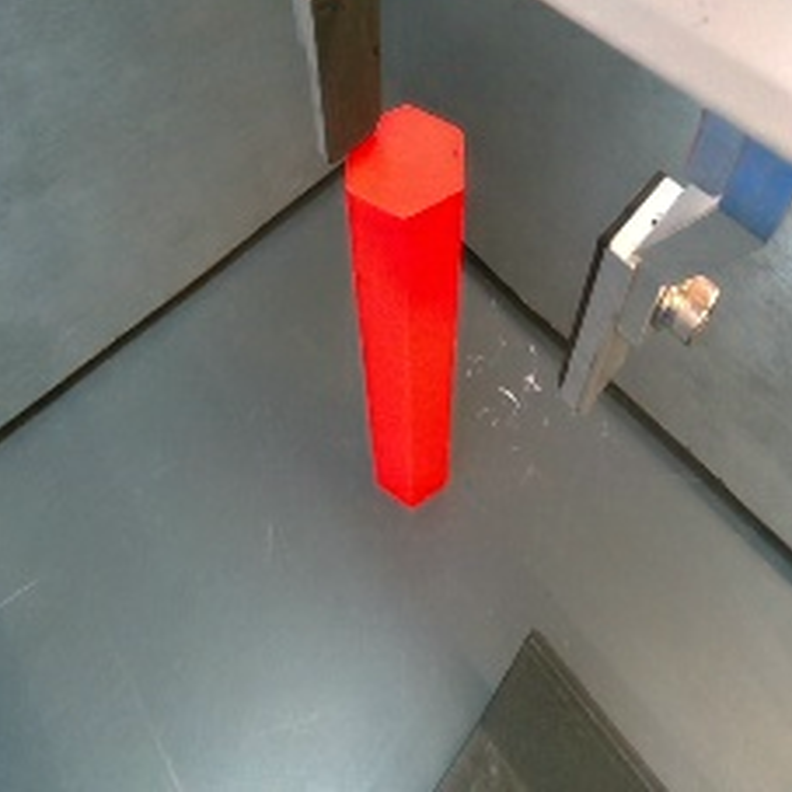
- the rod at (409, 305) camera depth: 18cm
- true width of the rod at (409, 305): 4cm
